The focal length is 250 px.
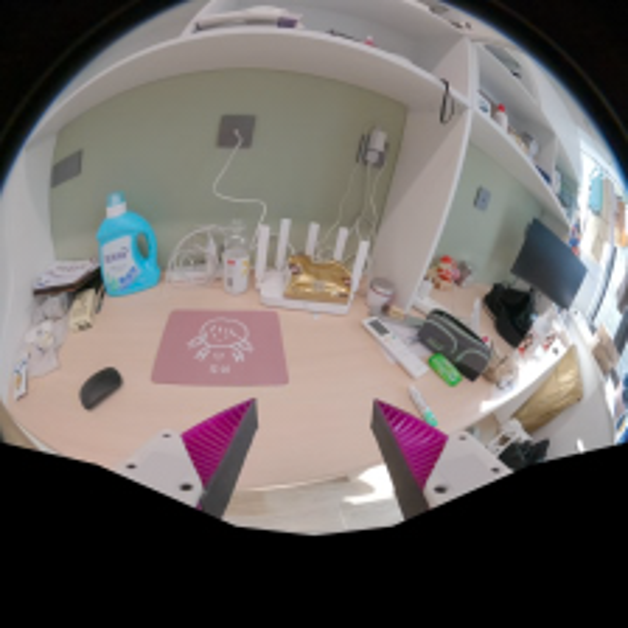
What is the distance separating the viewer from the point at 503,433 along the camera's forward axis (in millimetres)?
1182

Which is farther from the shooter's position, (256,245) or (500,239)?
(500,239)

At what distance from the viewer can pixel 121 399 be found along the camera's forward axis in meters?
0.31

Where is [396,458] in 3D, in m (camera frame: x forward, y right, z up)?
(0.094, 0.038, -0.067)

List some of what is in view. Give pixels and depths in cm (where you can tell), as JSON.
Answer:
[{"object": "light wooden desk", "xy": [309, 374], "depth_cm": 45.5}, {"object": "small dark mouse", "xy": [102, 388]}, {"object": "blue detergent bottle", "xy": [124, 248], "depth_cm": 45.2}, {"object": "pink mouse mat", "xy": [220, 346], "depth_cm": 46.3}, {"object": "dark monitor", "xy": [548, 267]}]

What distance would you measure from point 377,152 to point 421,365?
57.0 centimetres

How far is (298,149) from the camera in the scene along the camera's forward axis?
0.54 metres

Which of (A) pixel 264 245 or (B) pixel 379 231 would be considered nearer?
(A) pixel 264 245

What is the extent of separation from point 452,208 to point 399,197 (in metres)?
0.30

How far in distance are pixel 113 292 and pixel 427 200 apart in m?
0.85

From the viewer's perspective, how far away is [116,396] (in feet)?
1.00

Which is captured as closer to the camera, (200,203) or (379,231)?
(200,203)

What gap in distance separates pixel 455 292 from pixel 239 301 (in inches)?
32.69

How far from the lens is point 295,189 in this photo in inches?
23.98

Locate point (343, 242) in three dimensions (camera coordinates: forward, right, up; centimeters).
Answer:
(63.3, 7.7, 18.8)

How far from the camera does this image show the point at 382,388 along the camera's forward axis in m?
0.46

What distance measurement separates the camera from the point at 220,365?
0.43 m

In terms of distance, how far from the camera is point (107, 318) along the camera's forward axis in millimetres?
439
